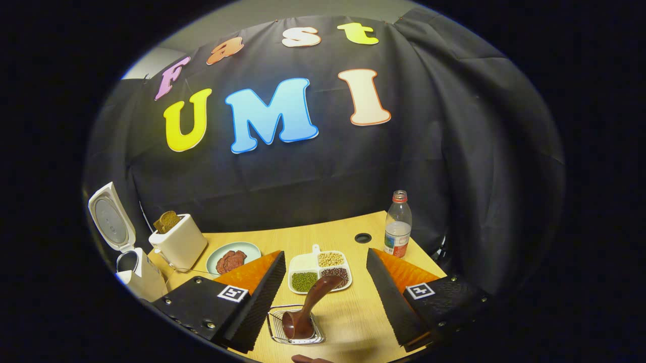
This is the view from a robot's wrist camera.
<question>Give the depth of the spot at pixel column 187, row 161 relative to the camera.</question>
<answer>499 millimeters</answer>
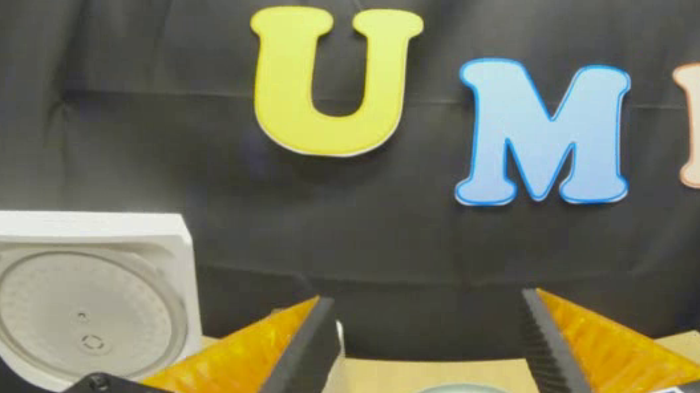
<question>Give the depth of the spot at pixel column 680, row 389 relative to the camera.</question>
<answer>64 millimeters</answer>
